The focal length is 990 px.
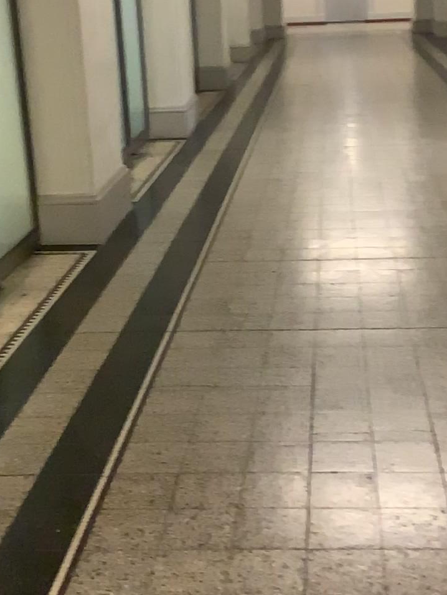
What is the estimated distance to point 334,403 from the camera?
3.50 meters

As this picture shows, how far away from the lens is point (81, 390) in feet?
12.3

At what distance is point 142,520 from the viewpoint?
2873 millimetres

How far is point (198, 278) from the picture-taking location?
4883mm

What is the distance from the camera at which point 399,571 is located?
257 cm

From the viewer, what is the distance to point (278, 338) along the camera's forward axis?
4.10 metres

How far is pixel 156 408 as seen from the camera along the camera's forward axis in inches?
140

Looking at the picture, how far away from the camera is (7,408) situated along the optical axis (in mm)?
3608
